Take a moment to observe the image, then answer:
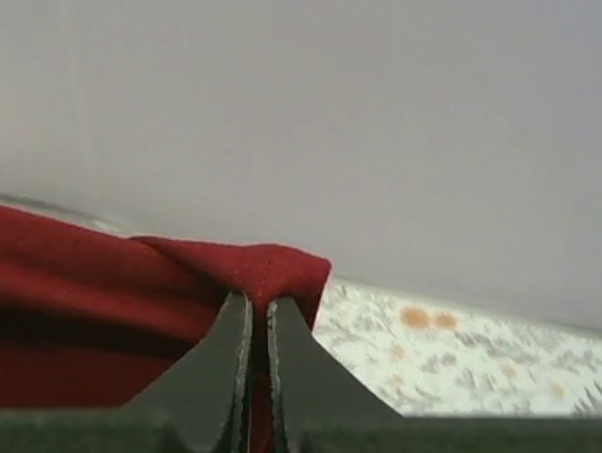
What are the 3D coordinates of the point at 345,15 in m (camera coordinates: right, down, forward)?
(0.050, -0.241, 0.746)

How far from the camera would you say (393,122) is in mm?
809

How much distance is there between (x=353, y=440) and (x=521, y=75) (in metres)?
0.76

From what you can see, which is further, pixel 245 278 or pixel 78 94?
pixel 78 94

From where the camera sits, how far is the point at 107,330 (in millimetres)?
175

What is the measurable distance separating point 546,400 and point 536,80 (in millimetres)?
375

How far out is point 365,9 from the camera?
736mm

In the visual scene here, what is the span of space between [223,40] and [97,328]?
2.240 ft

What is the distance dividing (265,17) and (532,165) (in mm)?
365

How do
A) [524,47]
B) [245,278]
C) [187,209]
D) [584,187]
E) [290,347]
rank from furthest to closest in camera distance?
[187,209] → [584,187] → [524,47] → [245,278] → [290,347]

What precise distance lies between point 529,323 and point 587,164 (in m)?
0.24

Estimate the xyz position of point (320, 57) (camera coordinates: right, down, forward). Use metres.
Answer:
(0.023, -0.203, 0.784)

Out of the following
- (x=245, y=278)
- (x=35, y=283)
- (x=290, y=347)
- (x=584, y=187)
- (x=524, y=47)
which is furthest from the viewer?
(x=584, y=187)

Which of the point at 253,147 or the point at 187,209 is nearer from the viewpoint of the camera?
the point at 253,147

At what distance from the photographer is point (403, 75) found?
30.30 inches

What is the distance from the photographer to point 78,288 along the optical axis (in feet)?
0.56

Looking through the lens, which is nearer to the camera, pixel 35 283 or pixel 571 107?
pixel 35 283

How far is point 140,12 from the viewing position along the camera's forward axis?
81.3 centimetres

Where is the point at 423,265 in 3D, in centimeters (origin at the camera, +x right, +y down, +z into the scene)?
(17.0, 5.4, 92.3)

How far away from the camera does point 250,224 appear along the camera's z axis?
96.7 cm

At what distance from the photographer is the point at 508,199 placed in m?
0.83

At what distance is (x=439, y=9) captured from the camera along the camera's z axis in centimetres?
71.4

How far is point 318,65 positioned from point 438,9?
0.15 metres
